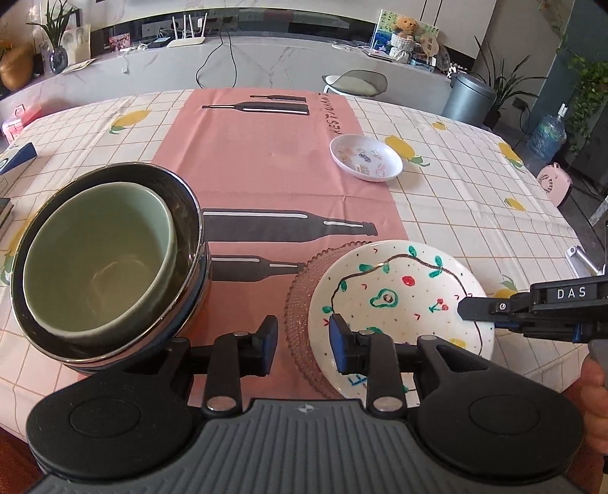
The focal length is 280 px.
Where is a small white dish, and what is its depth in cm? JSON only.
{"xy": [366, 157], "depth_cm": 35.5}
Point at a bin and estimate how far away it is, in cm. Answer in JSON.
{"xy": [469, 97], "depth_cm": 114.7}
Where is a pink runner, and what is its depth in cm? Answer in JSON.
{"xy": [265, 160], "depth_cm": 32.6}
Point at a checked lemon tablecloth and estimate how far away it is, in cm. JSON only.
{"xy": [474, 212], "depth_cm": 33.1}
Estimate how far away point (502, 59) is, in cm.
121.5
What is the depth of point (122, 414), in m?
0.048
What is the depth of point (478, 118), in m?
1.222
